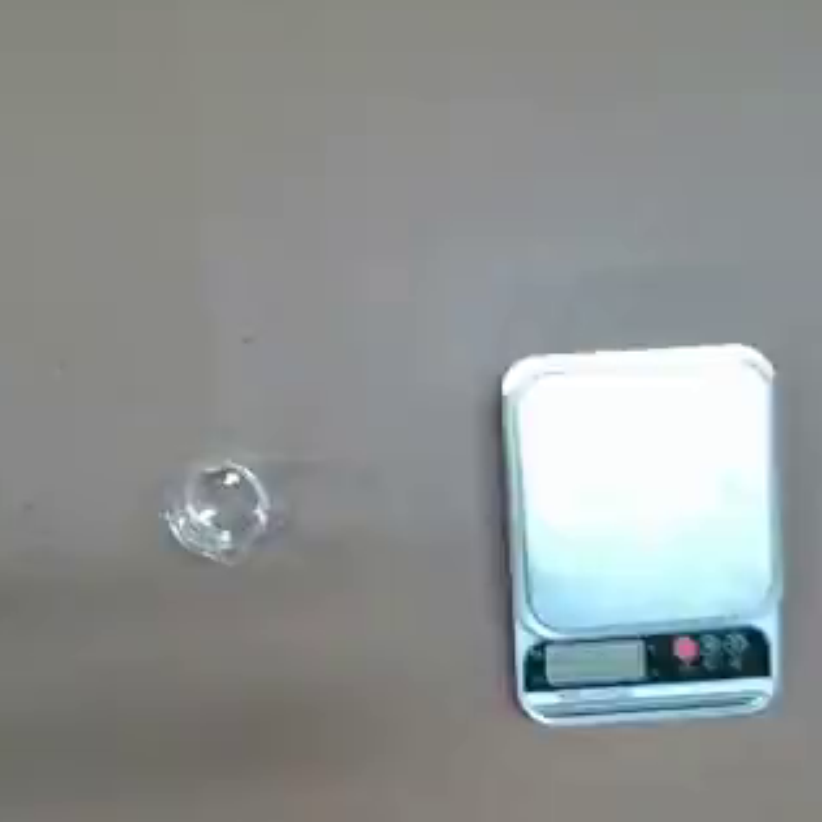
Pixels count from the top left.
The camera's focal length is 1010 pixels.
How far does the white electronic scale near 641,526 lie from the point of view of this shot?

53.7 cm.

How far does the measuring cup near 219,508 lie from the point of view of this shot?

56.7 cm.

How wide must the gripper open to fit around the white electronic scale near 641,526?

14.7 cm.

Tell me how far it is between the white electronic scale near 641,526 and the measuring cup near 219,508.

23.2 cm.

